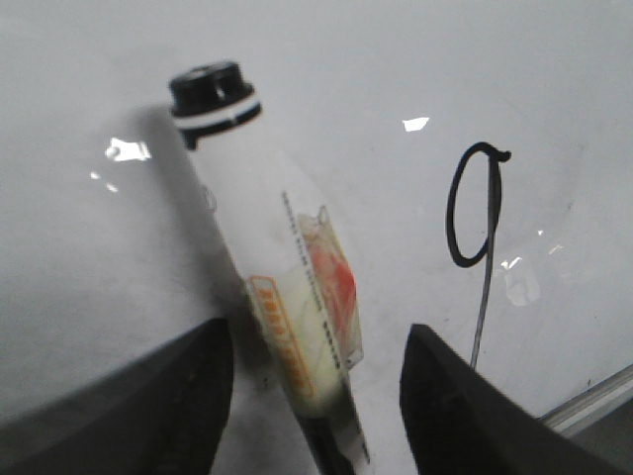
Prompt: depth from camera for the spot at pixel (557,206)
In centimeters, please. No need to be exact.
Response: 16 centimeters

Prompt: Estimate depth: the spot at pixel (477,455). In centimeters, please. No need to be exact.
Response: 7 centimeters

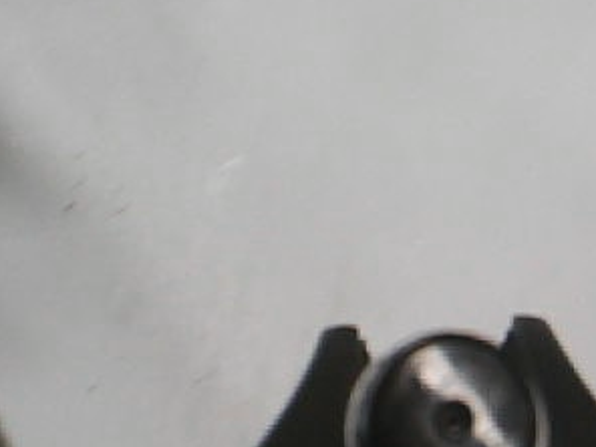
Prompt: depth from camera for the spot at pixel (176,303)
In centimeters, please. No need to be exact.
Response: 37 centimeters

Prompt: Estimate depth: the spot at pixel (244,19). In centimeters, please. No need to be exact.
Response: 40 centimeters

